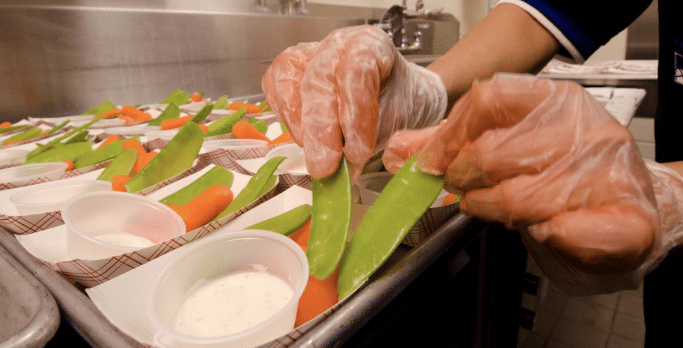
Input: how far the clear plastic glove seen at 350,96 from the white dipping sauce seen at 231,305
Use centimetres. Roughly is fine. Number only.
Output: 13
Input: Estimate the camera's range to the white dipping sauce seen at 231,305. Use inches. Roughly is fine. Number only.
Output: 8
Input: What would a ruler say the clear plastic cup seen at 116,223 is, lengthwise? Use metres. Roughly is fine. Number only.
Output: 0.07
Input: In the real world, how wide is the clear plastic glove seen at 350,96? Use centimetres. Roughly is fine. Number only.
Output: 11
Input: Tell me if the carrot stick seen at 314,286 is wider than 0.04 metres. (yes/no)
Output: No.
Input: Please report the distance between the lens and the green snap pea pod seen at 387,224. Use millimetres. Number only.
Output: 232
